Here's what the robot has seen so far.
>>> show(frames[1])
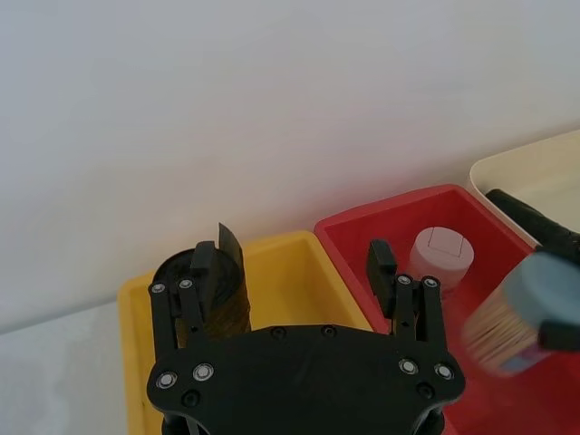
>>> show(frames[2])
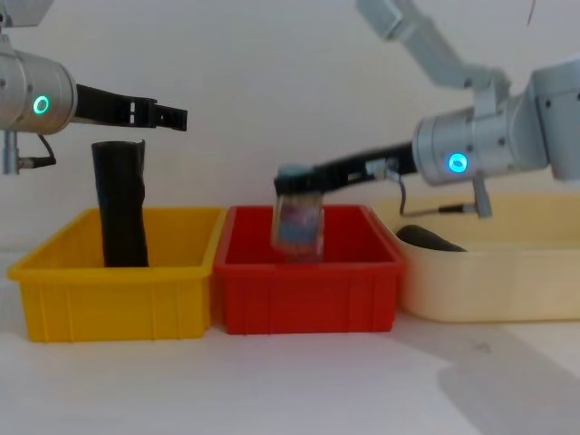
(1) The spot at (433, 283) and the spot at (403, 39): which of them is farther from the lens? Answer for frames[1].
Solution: the spot at (403, 39)
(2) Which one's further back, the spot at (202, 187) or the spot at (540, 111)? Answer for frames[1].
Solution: the spot at (540, 111)
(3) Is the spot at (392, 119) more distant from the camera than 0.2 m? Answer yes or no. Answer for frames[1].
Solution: yes
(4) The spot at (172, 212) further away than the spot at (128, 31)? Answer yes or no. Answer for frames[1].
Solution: yes
